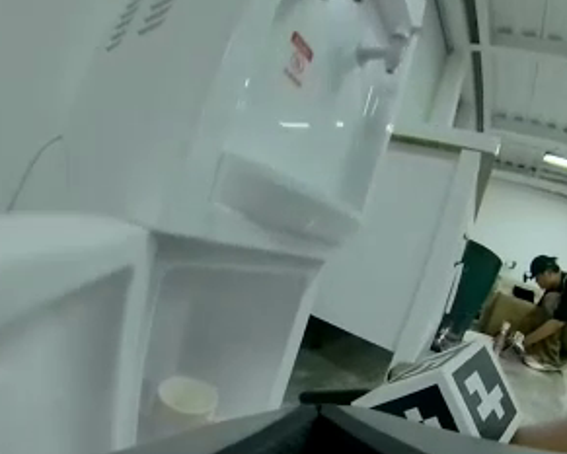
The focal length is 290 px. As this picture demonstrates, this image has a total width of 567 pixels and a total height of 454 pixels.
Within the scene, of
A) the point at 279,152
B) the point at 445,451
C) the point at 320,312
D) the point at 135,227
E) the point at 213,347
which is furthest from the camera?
the point at 320,312

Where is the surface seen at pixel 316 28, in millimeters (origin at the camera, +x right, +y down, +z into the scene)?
(28, -190, 256)

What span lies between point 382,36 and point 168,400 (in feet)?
1.78

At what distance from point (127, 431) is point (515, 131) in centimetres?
477.9

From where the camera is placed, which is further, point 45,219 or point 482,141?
point 482,141

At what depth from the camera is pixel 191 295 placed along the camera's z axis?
44.5 cm

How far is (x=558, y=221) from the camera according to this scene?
3.69 metres

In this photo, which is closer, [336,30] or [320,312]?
[336,30]

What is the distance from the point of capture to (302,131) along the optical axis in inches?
11.08

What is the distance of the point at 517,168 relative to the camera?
13.651ft

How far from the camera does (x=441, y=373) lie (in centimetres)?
13.2

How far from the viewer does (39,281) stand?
91 mm

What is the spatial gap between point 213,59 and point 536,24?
3.34 m

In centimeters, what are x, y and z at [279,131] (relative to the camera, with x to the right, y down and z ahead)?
(-0.4, -8.3, 25.4)

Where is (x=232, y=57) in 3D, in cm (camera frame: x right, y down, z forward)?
(-3.2, -10.3, 17.0)

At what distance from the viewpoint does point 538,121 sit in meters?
3.07

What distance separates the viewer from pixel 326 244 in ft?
1.00

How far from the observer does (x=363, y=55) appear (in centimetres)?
32.8

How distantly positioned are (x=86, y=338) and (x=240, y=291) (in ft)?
1.01

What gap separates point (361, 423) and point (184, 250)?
0.16 metres

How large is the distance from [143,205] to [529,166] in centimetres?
579.5

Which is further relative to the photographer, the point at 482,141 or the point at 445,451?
the point at 482,141

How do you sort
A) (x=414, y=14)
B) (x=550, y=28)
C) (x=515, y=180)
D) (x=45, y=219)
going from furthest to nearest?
(x=515, y=180) > (x=550, y=28) > (x=414, y=14) > (x=45, y=219)
